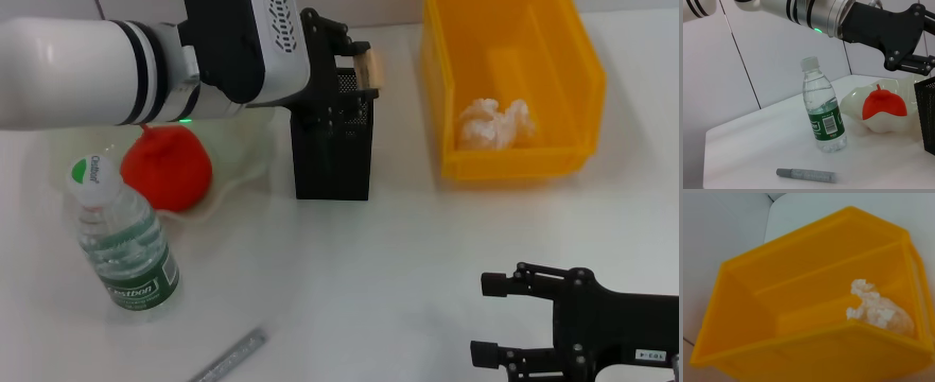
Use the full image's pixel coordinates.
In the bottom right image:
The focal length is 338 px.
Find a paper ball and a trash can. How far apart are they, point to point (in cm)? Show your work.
Paper ball: pixel (879, 307), depth ≈ 31.3 cm
Trash can: pixel (779, 349), depth ≈ 29.1 cm
Difference across the image ≈ 9.8 cm
Depth difference = 31.3 - 29.1 = 2.2 cm
Total distance = sqrt(difference across the image^2 + depth difference^2) = sqrt(9.8^2 + 2.2^2) = 10.0 cm
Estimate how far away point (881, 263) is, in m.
0.363
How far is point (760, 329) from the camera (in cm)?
42.2
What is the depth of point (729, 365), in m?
0.329
